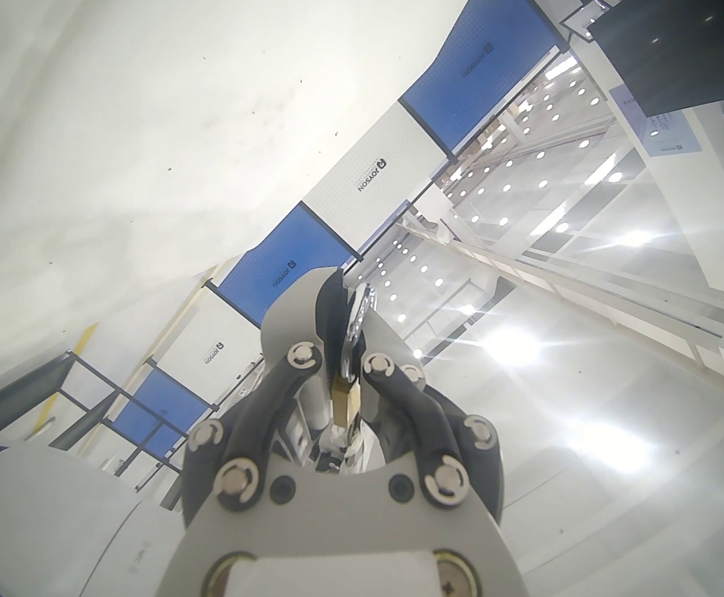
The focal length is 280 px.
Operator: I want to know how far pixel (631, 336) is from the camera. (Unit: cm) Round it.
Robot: 430 cm.
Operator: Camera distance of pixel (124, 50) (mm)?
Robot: 85 mm.
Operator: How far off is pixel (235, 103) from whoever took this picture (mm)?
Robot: 163 mm.
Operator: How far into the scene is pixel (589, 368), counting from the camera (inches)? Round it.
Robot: 180 in.
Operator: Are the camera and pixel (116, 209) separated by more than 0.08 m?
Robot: Yes.
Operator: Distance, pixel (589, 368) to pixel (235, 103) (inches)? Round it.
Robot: 236 in.
